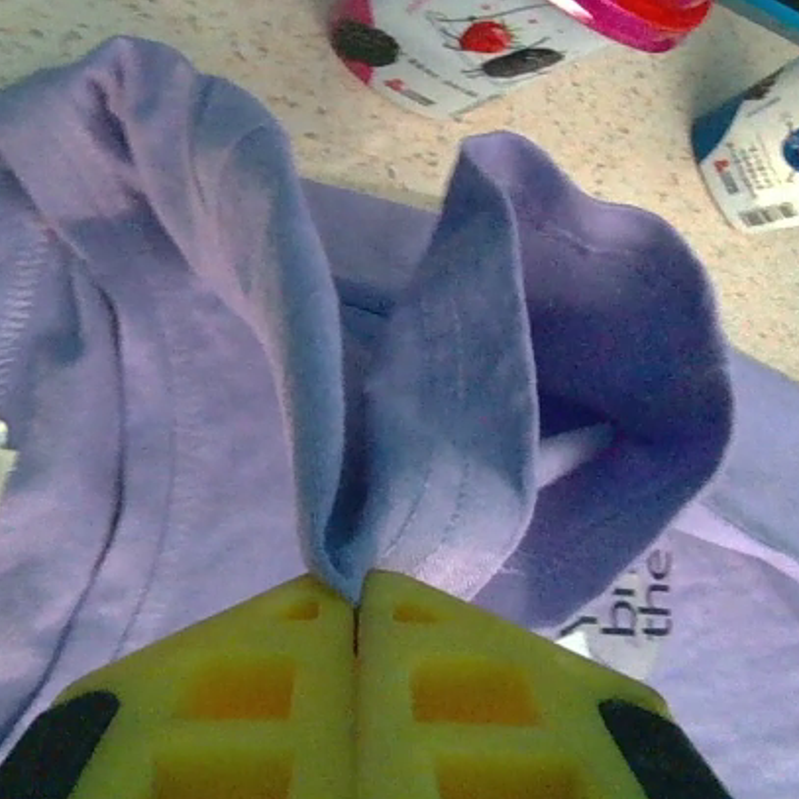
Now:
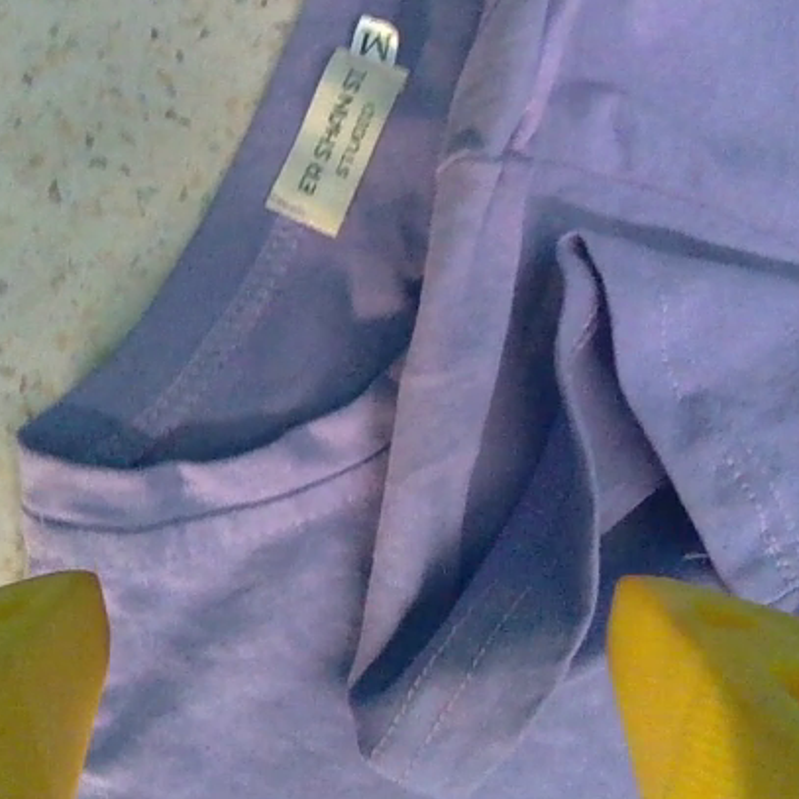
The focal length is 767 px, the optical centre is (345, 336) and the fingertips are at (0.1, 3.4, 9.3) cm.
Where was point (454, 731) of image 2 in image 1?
out of view
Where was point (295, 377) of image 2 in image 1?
out of view
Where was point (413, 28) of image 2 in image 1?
[18, 409]
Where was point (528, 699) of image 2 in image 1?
out of view
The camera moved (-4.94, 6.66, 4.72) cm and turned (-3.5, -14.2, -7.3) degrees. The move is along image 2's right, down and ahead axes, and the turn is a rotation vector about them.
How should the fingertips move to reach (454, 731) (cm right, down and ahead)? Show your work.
In image 1: out of view, so can't triangulate
Depth by eye ~ 15.0 cm
Right of the camera = (x - centre x) * depth / focal length = (454 - 345) * 15.0 / 767 = 2.1 cm
Down from the camera = (y - centre y) * depth / focal length = (731 - 336) * 15.0 / 767 = 7.7 cm
From the fingertips = (right, down, depth) - fingertips = (2.1, 7.7, 15.0) - (0.1, 3.4, 9.3) = (2.0, 4.3, 5.7) cm
Between the fingers? no
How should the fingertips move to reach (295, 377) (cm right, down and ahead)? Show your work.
In image 1: out of view, so can't triangulate
Depth by eye ~ 15.9 cm
Right of the camera = (x - centre x) * depth / focal length = (295 - 345) * 15.9 / 767 = -1.0 cm
Down from the camera = (y - centre y) * depth / focal length = (377 - 336) * 15.9 / 767 = 0.8 cm
From the fingertips = (right, down, depth) - fingertips = (-1.0, 0.8, 15.9) - (0.1, 3.4, 9.3) = (-1.1, -2.6, 6.6) cm
Between the fingers? no
